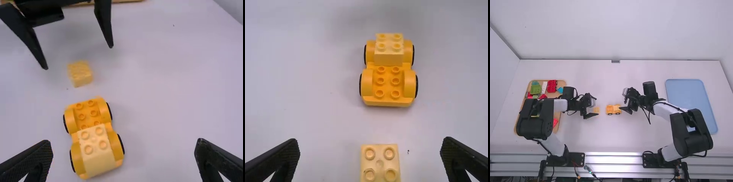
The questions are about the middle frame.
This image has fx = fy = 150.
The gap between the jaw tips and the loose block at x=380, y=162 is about 34 mm.
